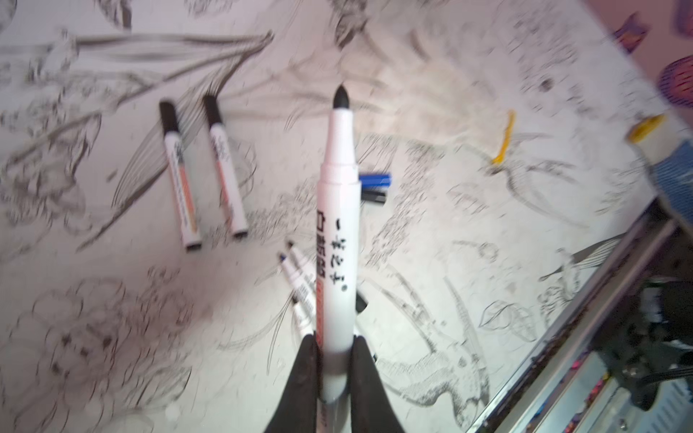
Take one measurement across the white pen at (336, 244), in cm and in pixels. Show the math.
Actual size ≈ 1.3 cm
Edges: (316, 244), (358, 246)
Size in pixels = √((358 − 316)² + (246 − 244)²) = 42 px
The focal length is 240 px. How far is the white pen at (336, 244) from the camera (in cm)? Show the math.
Depth = focal length × actual size / size in pixels = 240 × 1.3 / 42 = 7.4 cm
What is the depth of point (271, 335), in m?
0.214
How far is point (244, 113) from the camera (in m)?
0.249
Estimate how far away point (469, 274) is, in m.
0.255
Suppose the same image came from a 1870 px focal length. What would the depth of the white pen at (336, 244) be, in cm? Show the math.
Depth = focal length × actual size / size in pixels = 1870 × 1.3 / 42 = 57.9 cm
